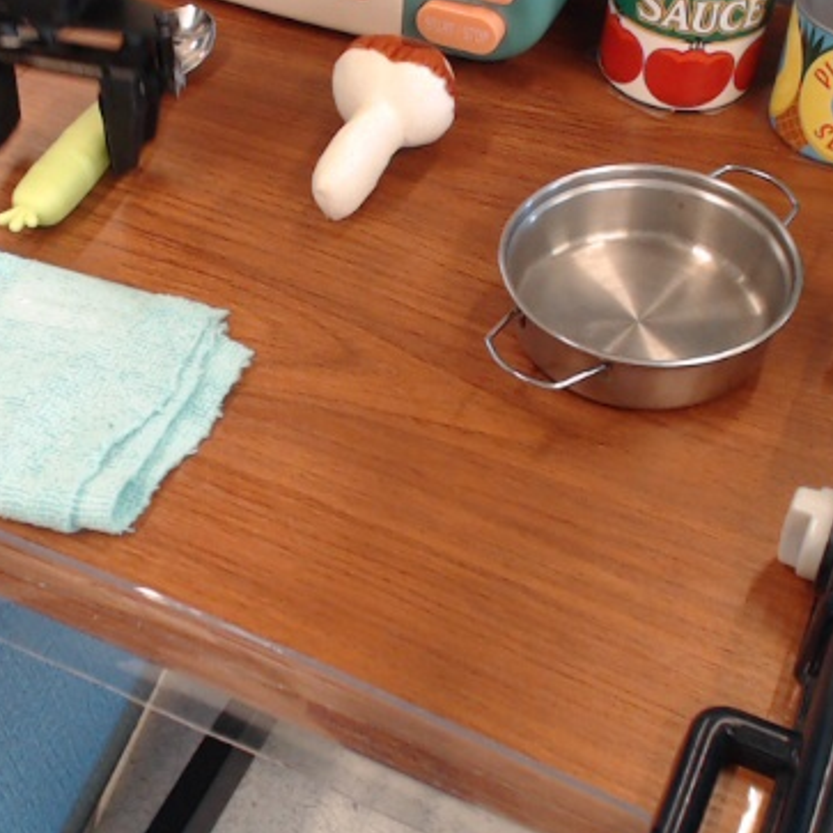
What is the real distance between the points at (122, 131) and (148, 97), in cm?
1.6
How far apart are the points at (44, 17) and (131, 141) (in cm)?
5.6
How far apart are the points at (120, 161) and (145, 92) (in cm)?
3.2
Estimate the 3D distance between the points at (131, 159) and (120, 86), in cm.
3.5
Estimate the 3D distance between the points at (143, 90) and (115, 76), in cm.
1.3
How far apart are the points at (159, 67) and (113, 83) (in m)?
0.02
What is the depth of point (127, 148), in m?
0.54
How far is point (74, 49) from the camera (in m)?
0.53
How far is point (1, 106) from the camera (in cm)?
55.5
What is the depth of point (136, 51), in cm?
51.3
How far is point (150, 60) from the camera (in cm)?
52.0
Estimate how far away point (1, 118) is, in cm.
55.7
